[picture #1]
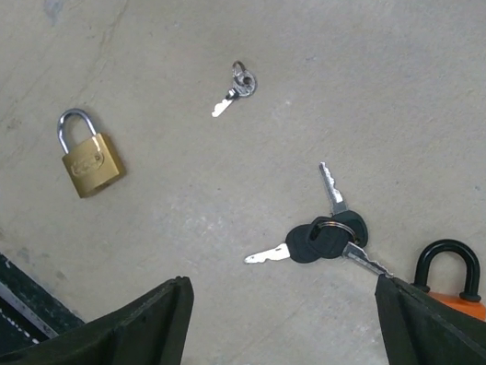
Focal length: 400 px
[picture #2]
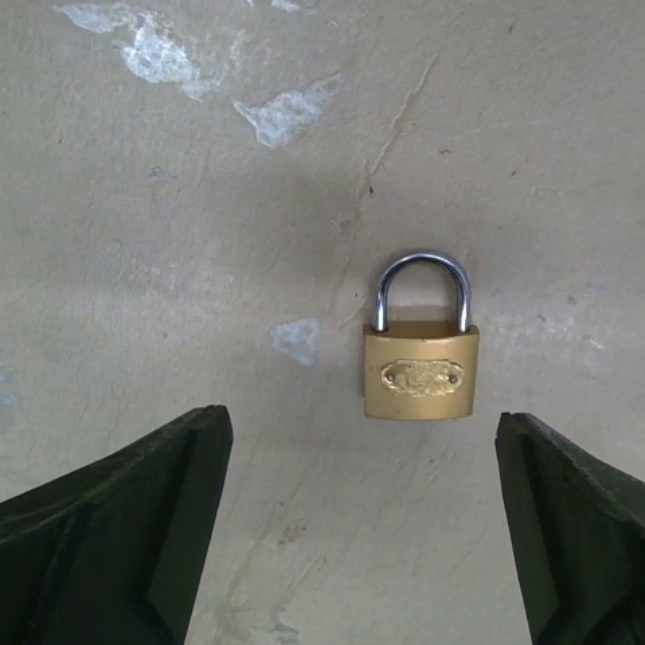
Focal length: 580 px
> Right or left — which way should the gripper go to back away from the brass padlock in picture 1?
right
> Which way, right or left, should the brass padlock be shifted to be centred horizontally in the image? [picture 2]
left
